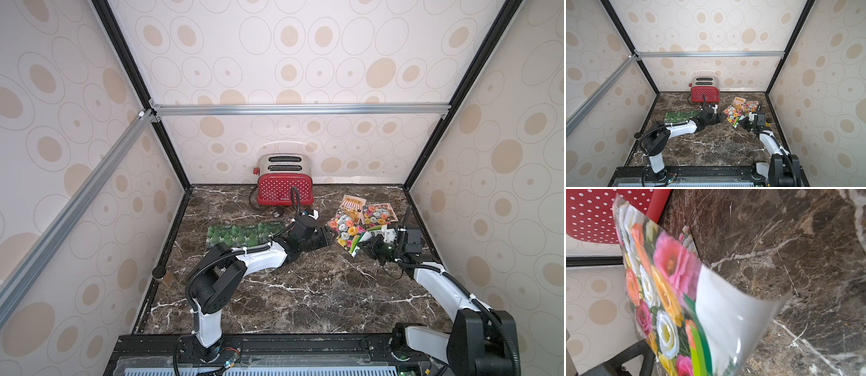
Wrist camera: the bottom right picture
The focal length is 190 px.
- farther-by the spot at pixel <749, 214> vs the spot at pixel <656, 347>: 68 mm
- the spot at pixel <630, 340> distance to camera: 825 mm
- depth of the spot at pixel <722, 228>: 263 mm
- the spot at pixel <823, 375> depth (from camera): 168 mm
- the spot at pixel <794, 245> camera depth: 180 mm
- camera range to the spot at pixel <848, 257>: 145 mm
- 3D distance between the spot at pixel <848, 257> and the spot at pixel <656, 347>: 168 mm
